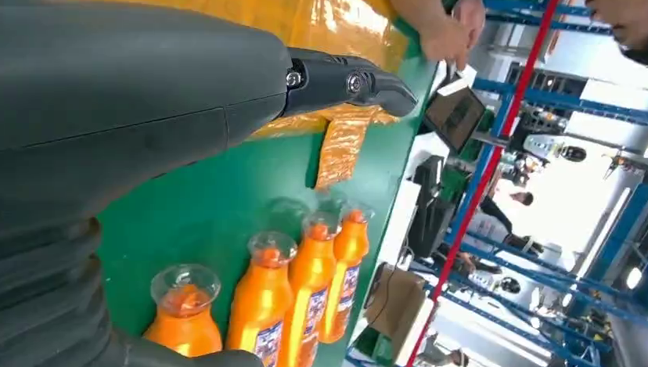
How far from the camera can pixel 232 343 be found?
446 millimetres

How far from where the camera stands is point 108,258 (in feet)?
0.891

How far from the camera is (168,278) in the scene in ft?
1.047

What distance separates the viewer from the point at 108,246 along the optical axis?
0.268 metres

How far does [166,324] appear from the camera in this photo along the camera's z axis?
31.6 cm

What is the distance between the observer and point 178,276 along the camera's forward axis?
32.6 centimetres

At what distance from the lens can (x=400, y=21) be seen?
57.1 cm

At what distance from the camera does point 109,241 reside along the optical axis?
26.7 centimetres
